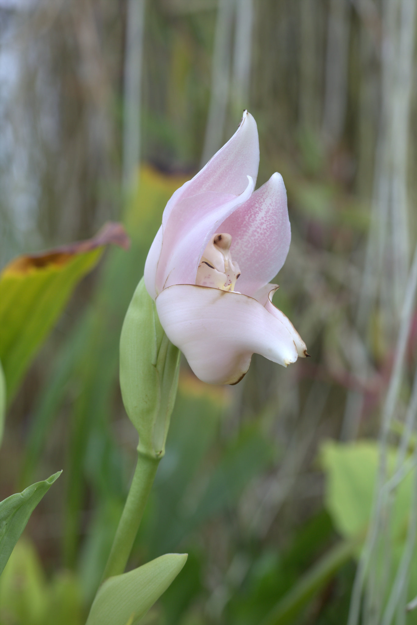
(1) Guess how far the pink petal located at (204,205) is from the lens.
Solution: around 7.5 inches
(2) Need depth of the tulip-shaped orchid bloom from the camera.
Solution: around 7.6 inches
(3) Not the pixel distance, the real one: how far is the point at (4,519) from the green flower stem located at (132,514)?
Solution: around 1.4 inches
